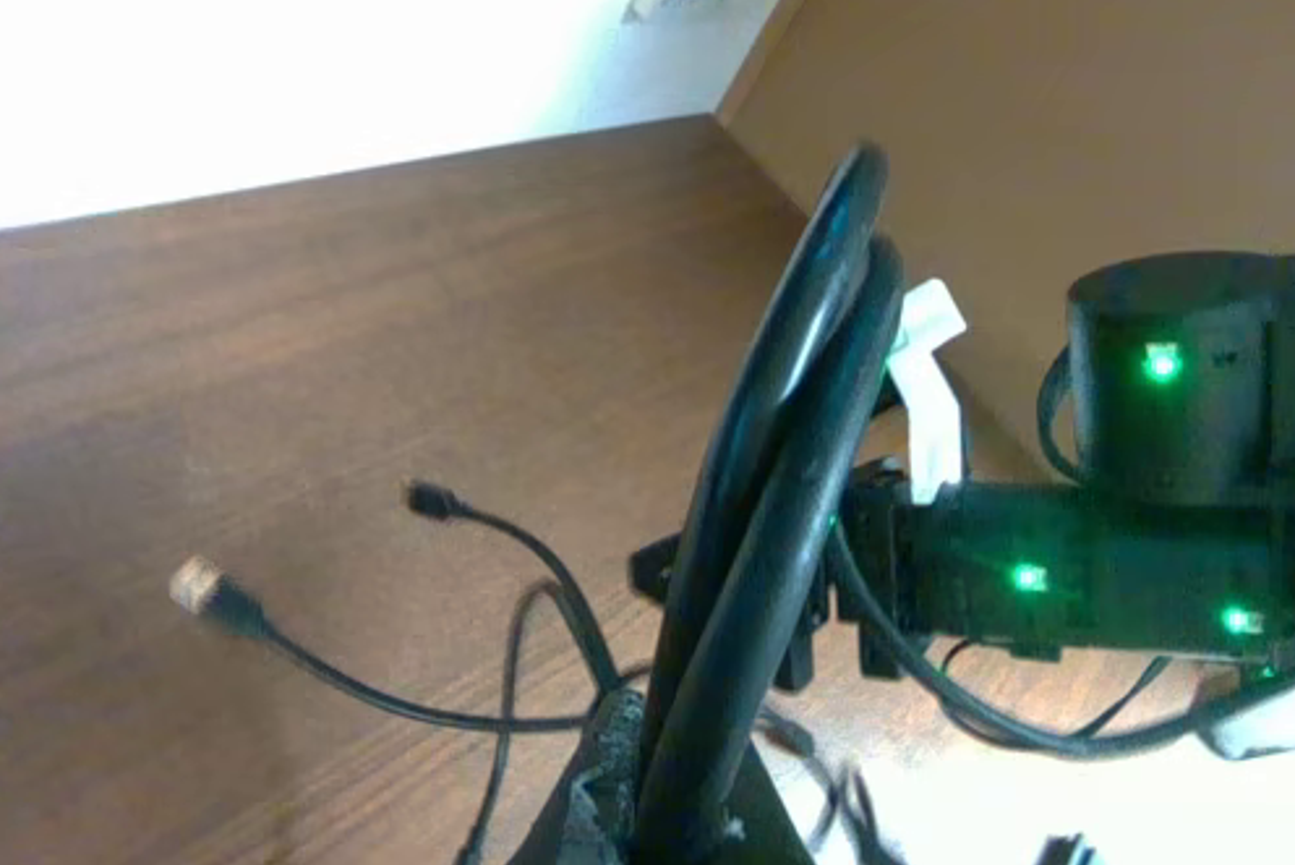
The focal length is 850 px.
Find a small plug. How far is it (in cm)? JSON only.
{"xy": [207, 594], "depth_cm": 44.7}
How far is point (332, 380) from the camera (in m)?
0.558
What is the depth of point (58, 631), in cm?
40.7
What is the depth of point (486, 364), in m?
0.626
